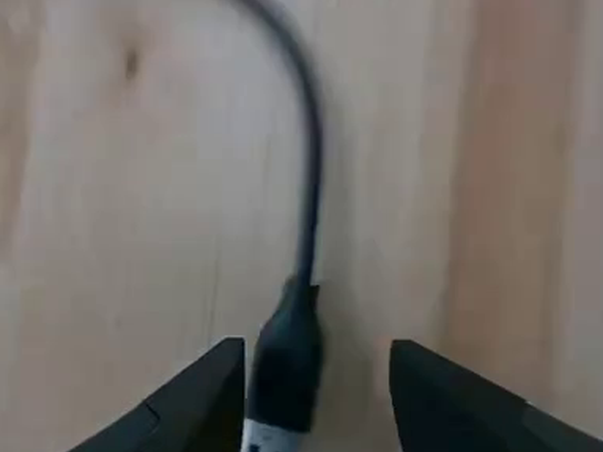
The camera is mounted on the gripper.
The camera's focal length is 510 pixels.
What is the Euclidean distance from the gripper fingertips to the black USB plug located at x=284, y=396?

1.5 centimeters

